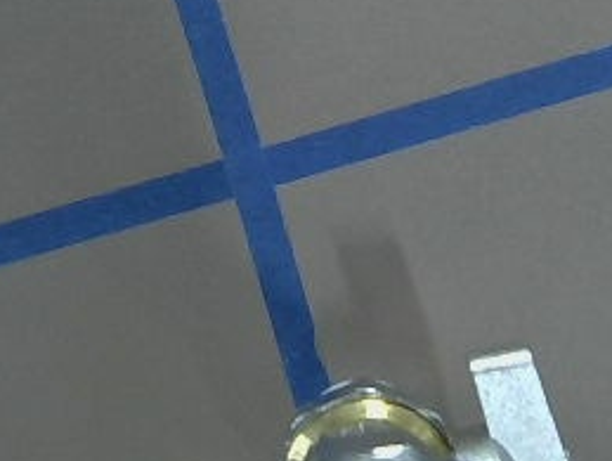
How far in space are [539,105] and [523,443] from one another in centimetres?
8.2

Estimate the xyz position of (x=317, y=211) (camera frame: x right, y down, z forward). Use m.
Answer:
(0.003, -0.005, 0.267)

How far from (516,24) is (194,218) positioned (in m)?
0.092

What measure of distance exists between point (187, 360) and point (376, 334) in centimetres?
4.7

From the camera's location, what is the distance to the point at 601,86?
0.262 metres

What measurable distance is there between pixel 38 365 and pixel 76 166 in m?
0.050

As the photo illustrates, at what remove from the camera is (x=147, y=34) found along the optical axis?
26.4 centimetres

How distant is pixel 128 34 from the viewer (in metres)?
0.264

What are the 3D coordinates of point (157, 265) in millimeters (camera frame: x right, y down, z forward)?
(-36, 8, 269)

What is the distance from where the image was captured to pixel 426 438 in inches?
9.63

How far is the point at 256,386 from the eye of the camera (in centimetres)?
27.1

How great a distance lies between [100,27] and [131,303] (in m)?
0.068

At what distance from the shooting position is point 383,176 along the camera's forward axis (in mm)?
265

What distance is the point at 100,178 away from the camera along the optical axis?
26.7cm

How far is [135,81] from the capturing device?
26.5 centimetres

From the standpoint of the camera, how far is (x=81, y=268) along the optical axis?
270 millimetres

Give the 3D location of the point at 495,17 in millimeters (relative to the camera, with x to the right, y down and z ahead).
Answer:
(46, -52, 261)

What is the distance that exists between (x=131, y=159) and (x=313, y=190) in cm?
4.5
